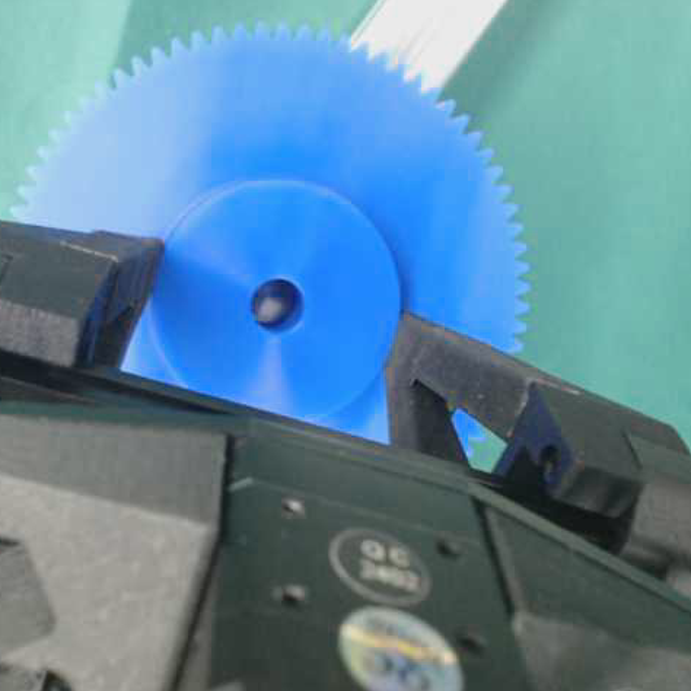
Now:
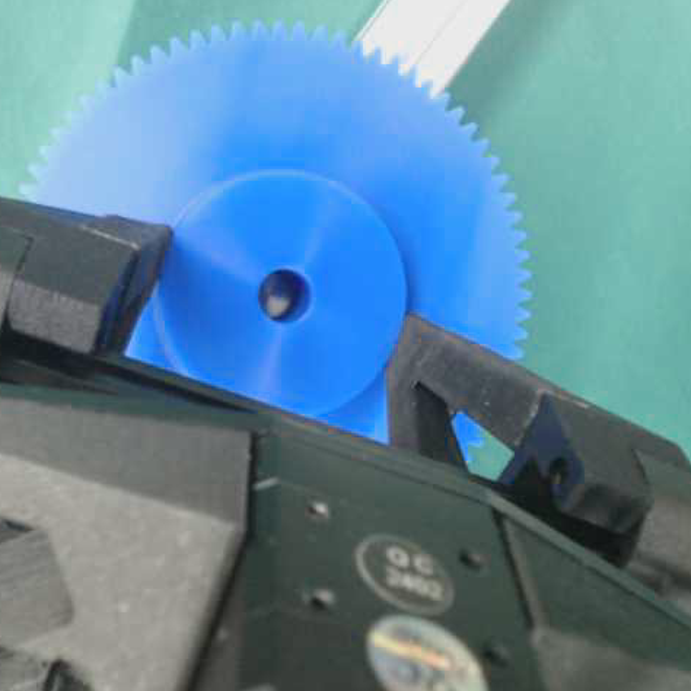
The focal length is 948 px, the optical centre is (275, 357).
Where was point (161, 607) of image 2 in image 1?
moved
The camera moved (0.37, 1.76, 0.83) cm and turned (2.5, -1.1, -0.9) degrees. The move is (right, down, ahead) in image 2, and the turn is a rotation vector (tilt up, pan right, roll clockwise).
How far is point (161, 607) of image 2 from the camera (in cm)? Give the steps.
Same point in image 1: it moved, so can't triangulate
Depth by eye: about 8.8 cm
